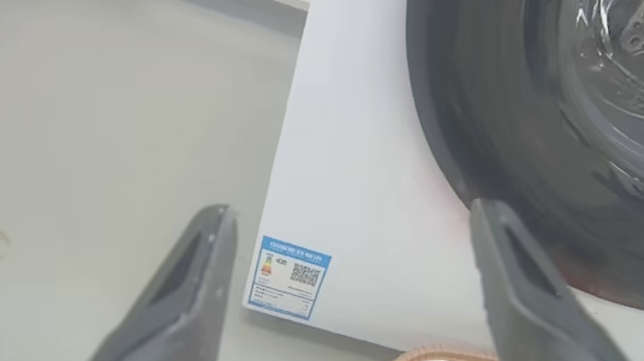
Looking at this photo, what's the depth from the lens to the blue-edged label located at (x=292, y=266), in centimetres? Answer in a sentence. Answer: From the lens, the blue-edged label located at (x=292, y=266) is about 58.4 centimetres away.
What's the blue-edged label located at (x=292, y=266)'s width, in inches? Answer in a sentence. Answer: The blue-edged label located at (x=292, y=266) is approximately 2.6 inches in width.
